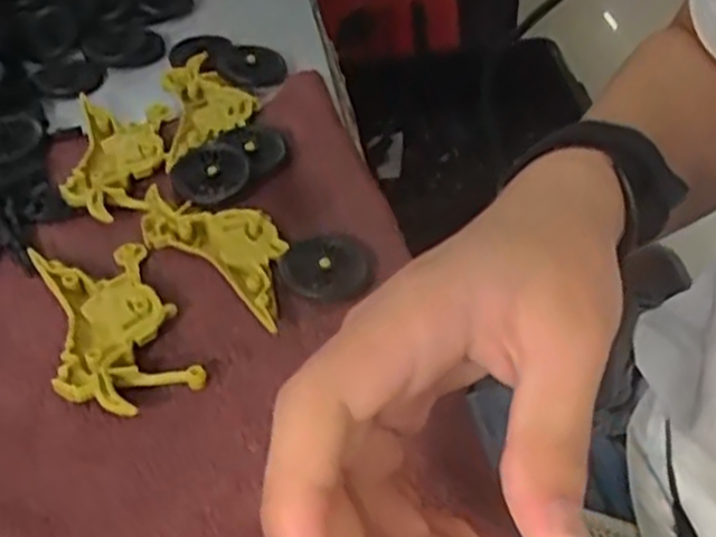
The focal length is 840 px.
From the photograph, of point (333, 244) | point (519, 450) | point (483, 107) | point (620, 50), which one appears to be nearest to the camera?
point (519, 450)

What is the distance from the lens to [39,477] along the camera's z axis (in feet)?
0.974

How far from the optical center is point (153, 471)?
11.68 inches

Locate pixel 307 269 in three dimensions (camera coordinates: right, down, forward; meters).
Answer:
(-0.022, 0.000, 0.357)

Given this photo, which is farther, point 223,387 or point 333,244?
point 333,244

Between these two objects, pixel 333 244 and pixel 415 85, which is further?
pixel 415 85

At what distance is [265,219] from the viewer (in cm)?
37.9

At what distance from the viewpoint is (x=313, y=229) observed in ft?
1.245

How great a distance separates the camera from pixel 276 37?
21.50 inches

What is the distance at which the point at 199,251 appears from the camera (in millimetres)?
368

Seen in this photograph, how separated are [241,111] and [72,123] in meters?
0.096

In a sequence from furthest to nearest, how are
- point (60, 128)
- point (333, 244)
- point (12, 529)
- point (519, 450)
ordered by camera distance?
point (60, 128)
point (333, 244)
point (12, 529)
point (519, 450)

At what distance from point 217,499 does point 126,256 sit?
13.1 cm

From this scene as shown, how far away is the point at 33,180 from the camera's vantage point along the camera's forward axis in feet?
1.354

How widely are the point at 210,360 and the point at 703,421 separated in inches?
7.51

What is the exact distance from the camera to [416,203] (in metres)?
1.132

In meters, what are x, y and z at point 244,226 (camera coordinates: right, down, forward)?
(-0.051, -0.019, 0.377)

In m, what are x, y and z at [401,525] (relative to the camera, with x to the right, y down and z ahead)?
(0.011, 0.068, 0.221)

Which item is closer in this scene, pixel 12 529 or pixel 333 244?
pixel 12 529

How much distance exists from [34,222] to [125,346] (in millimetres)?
105

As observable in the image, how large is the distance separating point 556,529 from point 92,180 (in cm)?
29.2

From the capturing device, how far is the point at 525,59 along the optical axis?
1250 millimetres

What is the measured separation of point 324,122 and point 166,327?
0.465ft
